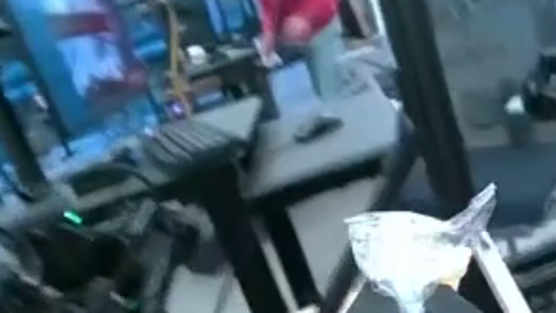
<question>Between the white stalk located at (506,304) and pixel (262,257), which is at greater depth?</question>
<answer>pixel (262,257)</answer>
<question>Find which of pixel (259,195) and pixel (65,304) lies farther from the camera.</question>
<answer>pixel (259,195)</answer>
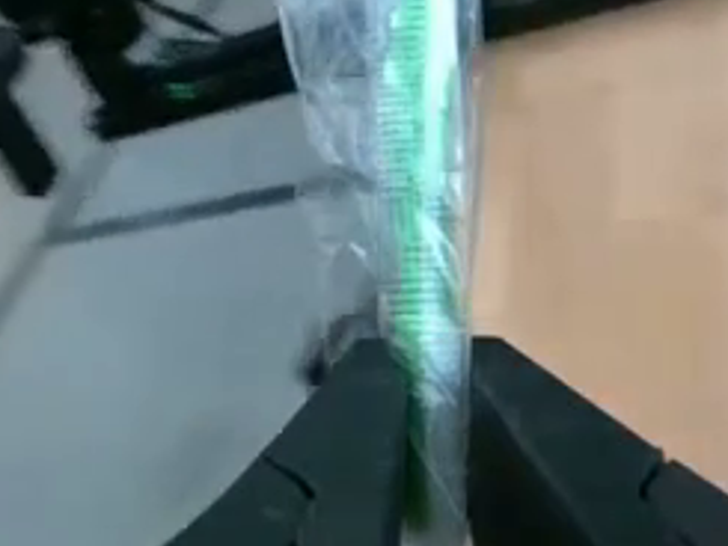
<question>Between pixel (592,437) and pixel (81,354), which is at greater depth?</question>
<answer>pixel (81,354)</answer>
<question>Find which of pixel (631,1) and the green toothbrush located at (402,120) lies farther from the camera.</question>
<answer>pixel (631,1)</answer>
